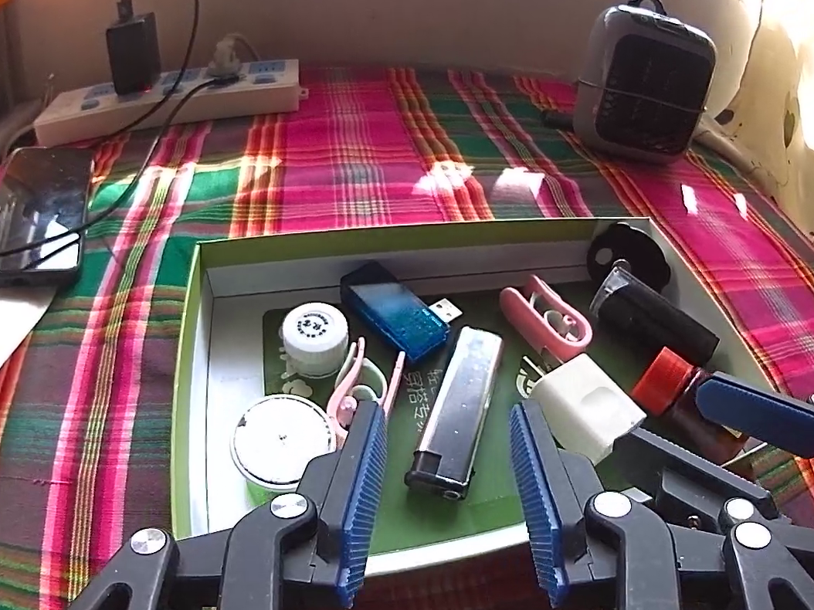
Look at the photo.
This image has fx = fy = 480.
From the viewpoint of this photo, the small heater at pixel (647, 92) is 13.6 inches away.
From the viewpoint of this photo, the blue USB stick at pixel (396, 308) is 8.2 inches away.
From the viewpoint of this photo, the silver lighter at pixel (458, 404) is 7.1 inches away.
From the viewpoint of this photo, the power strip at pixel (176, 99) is 12.9 inches away.
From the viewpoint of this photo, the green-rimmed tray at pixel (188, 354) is 6.3 inches away.
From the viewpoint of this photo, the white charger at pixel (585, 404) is 7.0 inches away.
